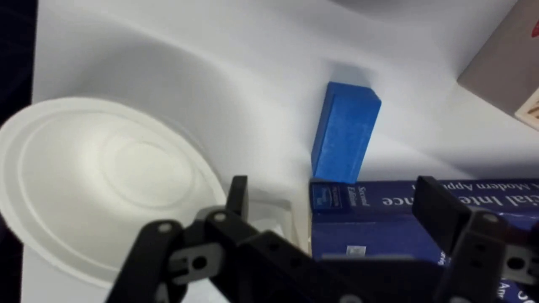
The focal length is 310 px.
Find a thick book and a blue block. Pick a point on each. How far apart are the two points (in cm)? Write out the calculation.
Thick book: pixel (364, 222), depth ≈ 19.9 cm
Blue block: pixel (352, 103), depth ≈ 18.9 cm
Difference in the image plane ≈ 7.6 cm
Depth difference = 19.9 - 18.9 = 1.0 cm
Total distance = sqrt(difference in the image plane^2 + depth difference^2) = sqrt(7.6^2 + 1.0^2) = 7.7 cm
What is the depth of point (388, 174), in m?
0.243
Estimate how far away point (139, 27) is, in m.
0.210
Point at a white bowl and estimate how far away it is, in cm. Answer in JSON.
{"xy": [103, 173], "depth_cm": 24.7}
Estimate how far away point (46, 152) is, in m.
0.210
